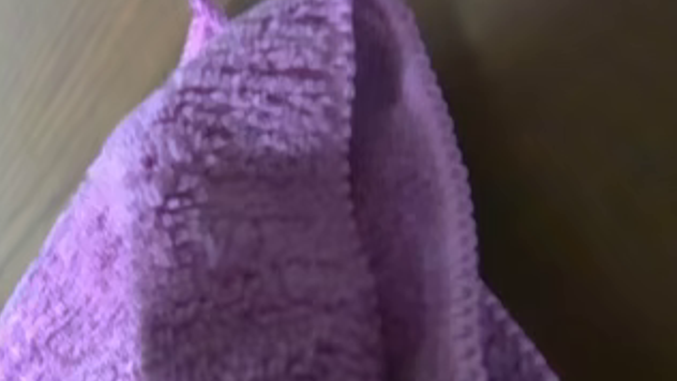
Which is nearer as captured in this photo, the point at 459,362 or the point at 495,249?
the point at 459,362

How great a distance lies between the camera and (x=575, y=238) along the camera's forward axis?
9.4 cm

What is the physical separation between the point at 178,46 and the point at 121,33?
0.099 feet

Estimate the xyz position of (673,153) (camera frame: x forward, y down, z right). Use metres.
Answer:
(0.087, -0.004, 0.038)

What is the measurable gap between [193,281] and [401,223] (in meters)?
0.03

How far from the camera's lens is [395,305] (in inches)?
3.42

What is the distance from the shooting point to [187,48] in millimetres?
144

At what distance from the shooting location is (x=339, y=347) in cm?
8.5

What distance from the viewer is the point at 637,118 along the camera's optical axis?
3.56 inches

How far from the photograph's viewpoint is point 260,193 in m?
0.09

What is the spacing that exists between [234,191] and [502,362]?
0.04 m

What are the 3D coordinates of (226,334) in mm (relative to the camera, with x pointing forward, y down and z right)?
(83, 18, -14)

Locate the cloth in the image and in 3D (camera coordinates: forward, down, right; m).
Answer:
[266,270], at (0.086, 0.010, -0.009)

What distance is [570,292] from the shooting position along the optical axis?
0.307 feet

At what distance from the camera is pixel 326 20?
0.307 feet

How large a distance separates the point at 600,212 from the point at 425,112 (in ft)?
0.08
